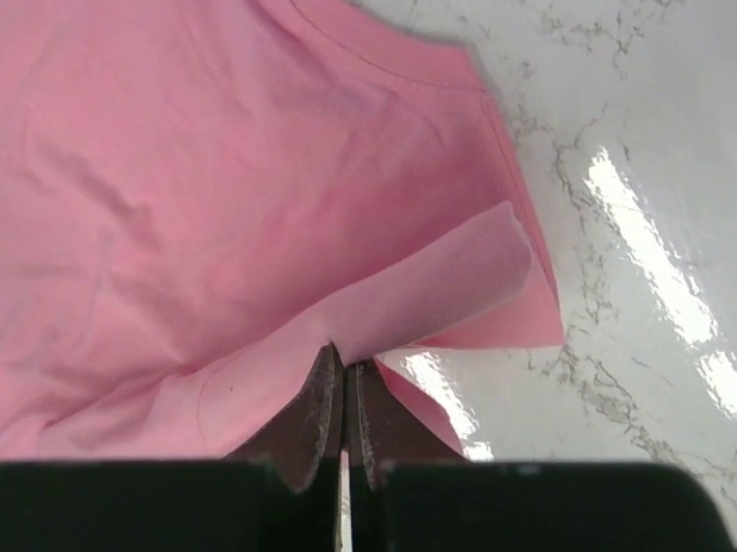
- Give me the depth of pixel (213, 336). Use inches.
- Roughly 12.7in.
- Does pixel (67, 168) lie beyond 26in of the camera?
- No.
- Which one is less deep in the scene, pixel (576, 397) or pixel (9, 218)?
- Pixel (576, 397).
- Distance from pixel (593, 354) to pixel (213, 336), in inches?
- Roughly 8.2in.
